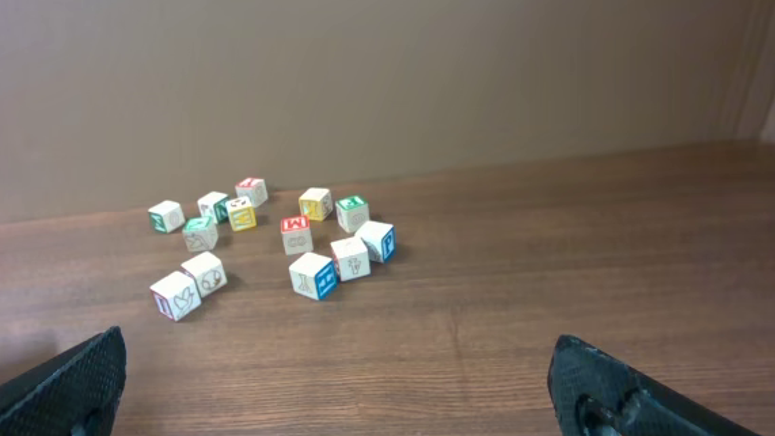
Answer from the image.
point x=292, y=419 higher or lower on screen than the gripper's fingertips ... Lower.
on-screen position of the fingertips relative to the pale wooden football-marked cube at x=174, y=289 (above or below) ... Below.
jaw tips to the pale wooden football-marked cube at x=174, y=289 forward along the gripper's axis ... 26.0 cm.
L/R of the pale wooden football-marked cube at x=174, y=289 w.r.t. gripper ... Left.
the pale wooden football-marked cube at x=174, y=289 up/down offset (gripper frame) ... 17.8 cm down.
